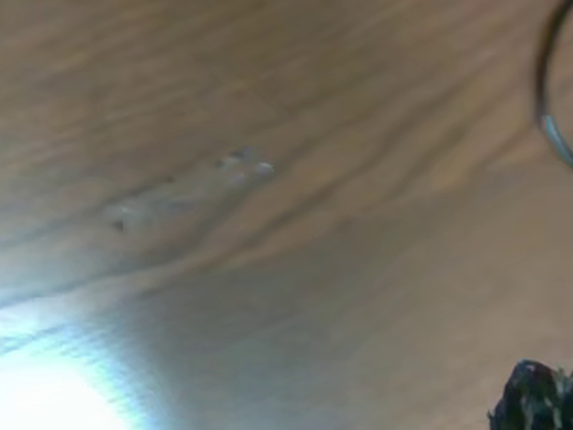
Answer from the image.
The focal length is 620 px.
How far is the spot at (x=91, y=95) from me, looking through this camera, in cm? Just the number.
26.4
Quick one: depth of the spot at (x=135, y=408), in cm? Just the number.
30.2
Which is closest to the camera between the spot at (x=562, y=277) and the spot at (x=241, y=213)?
spot at (x=241, y=213)
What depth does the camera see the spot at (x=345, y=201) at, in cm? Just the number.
31.9
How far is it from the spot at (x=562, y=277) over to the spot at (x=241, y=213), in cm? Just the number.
19.5
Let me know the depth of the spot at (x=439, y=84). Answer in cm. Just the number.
32.5
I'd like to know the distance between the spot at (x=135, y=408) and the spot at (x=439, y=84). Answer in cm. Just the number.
22.3
